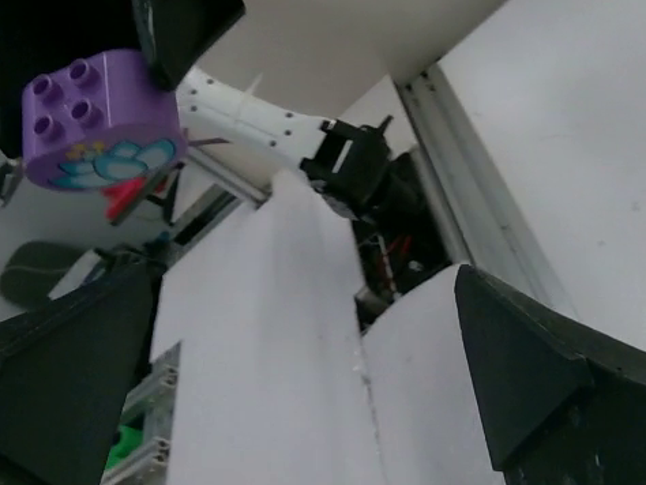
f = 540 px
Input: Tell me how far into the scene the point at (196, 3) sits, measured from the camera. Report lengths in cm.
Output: 22.1 cm
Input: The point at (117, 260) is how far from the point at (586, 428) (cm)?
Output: 272.7 cm
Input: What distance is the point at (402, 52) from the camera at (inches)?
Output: 31.3 in
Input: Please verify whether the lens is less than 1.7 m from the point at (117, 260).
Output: no
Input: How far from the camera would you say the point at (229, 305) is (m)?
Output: 0.843 m
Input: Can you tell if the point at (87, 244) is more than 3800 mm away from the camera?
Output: no
